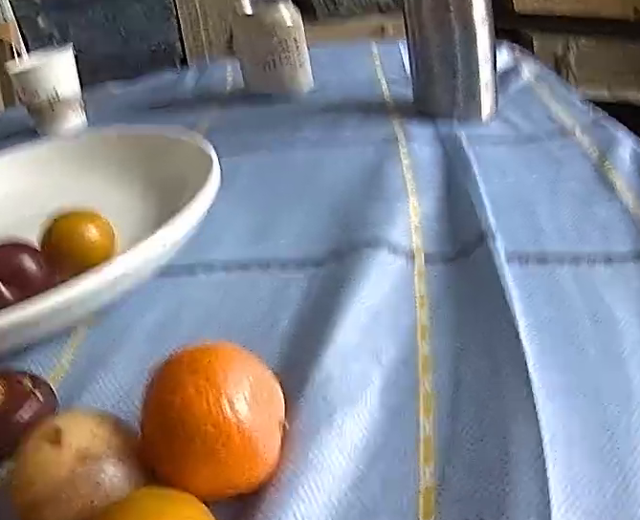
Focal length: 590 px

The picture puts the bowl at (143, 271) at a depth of 0.249 meters.
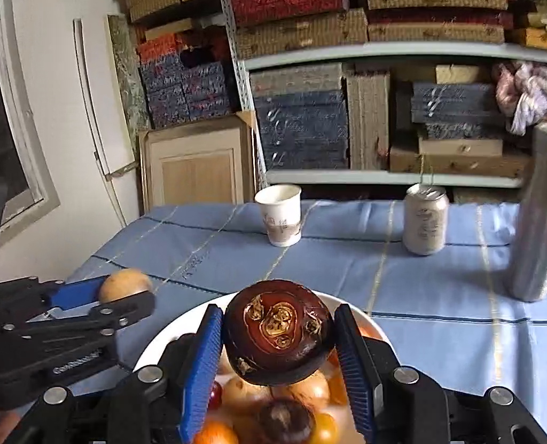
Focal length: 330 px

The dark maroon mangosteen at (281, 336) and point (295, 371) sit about 0.014 meters from each other.
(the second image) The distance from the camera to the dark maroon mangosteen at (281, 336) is 0.111 meters.
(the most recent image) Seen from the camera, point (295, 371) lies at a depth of 0.107 meters.
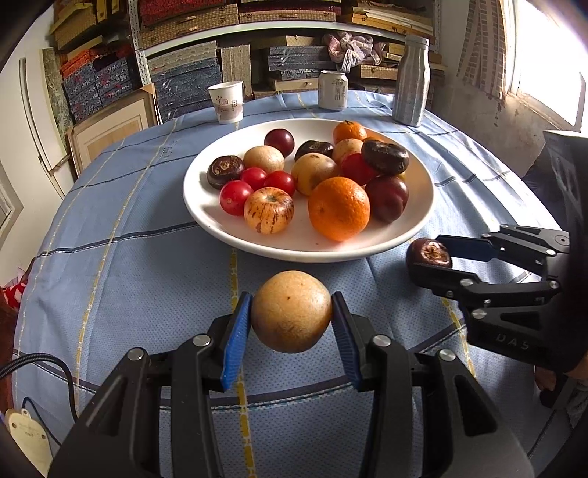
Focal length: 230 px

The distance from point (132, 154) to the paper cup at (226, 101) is 0.224 meters.
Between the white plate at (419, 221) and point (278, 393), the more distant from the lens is the white plate at (419, 221).
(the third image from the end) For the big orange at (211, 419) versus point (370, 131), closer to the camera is the big orange at (211, 419).
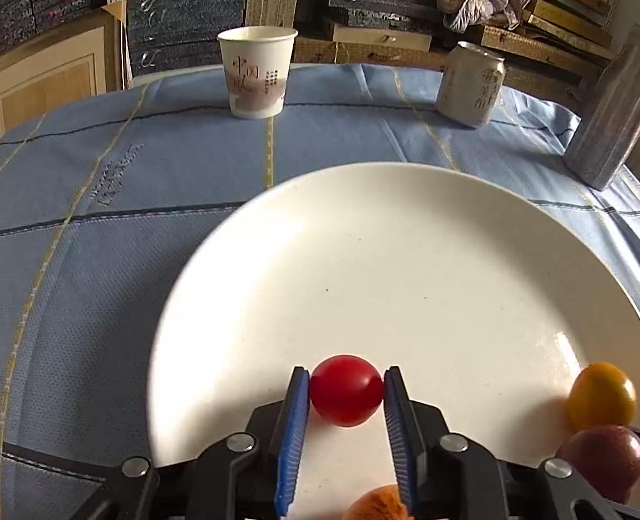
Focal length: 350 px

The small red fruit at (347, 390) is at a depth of 0.114 meters.
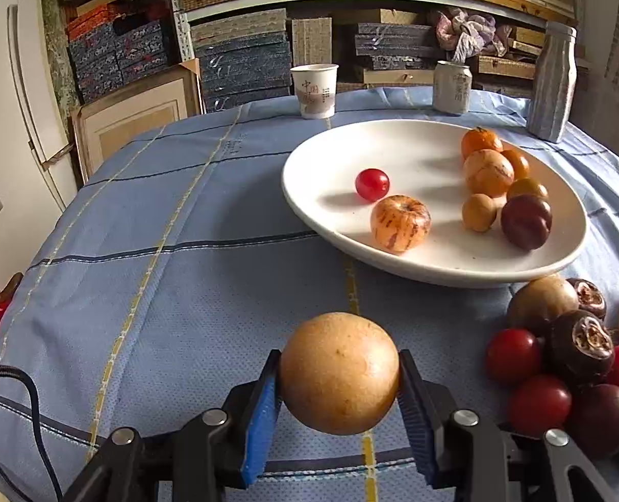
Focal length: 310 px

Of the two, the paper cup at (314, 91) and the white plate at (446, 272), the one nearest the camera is the white plate.
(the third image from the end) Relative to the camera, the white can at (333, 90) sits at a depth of 0.393 meters.
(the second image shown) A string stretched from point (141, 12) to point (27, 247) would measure 1.261 meters.
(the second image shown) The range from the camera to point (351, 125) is 1.284 meters.
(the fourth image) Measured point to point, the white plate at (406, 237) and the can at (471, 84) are 0.229 meters apart.
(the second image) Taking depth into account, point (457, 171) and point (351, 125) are 0.468 meters apart.
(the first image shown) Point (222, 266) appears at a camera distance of 0.291 meters.
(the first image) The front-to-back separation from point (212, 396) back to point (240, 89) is 0.431 meters.
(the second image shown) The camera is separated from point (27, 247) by 1.110 meters.
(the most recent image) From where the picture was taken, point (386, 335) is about 0.107 meters away.
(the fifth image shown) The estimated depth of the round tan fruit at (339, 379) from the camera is 0.092 meters.
